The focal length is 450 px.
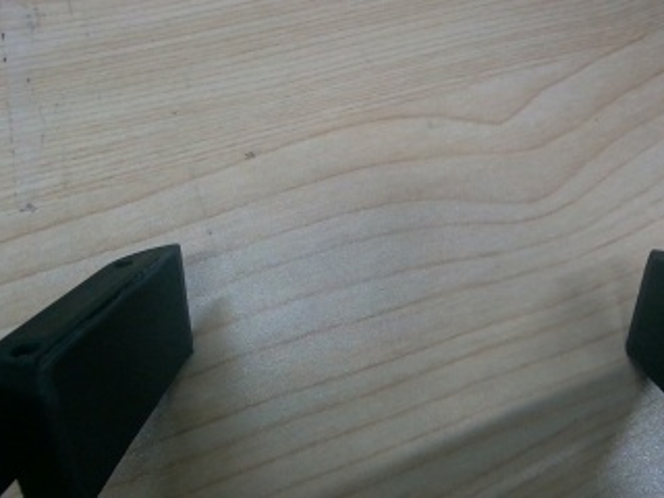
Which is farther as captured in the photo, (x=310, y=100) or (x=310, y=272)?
(x=310, y=100)

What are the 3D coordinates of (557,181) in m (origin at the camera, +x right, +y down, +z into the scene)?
(0.058, -0.017, 0.111)

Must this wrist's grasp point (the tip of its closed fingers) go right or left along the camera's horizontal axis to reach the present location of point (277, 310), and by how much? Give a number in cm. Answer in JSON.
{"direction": "left", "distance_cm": 3.1}

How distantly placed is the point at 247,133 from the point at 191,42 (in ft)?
0.131

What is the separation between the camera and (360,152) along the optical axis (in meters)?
0.119

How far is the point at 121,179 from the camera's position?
4.72 inches

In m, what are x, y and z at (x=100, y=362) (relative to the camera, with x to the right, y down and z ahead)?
(-0.032, 0.016, 0.065)

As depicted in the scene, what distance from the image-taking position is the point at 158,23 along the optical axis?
14.3cm

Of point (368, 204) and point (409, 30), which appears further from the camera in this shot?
point (409, 30)

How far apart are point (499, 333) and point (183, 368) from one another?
0.069 metres

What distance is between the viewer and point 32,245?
11.4cm

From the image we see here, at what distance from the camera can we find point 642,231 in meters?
0.104

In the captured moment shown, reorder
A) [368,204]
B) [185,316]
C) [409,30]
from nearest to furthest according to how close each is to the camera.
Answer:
[185,316] < [368,204] < [409,30]

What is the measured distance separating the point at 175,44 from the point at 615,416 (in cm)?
15.1

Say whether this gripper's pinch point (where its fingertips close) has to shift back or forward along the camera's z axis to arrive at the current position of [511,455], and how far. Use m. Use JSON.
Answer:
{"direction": "back", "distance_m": 0.026}

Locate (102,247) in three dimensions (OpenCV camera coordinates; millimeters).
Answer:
(-54, 0, 112)

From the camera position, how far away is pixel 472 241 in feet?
0.347

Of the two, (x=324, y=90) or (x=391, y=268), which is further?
(x=324, y=90)

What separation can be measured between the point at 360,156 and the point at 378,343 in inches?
1.94

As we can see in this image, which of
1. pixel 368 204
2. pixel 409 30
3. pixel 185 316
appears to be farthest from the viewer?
pixel 409 30

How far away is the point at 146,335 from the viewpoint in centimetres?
7.5

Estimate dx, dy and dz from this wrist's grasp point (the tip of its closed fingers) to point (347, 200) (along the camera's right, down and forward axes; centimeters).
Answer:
(-1.5, -2.0, 0.1)

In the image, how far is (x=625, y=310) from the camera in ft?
0.316

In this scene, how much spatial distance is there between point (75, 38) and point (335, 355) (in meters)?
0.125

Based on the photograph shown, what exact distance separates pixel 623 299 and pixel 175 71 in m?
0.134

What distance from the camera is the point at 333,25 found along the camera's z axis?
13.9cm

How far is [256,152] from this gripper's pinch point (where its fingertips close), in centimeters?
5.1
